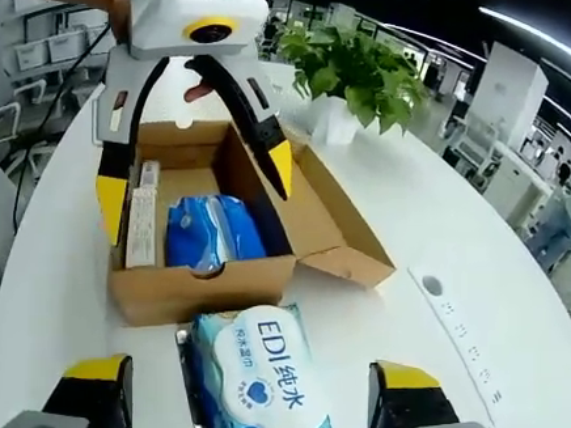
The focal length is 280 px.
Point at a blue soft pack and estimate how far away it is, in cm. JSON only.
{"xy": [212, 231], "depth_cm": 27.6}
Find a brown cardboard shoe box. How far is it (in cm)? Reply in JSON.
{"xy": [317, 229], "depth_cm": 36.5}
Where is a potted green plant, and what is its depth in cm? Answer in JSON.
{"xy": [358, 80], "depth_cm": 50.4}
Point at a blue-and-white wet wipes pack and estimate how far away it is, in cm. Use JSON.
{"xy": [265, 403], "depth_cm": 15.9}
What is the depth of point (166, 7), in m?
0.089
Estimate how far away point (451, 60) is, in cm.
380.4
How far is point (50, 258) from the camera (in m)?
0.283
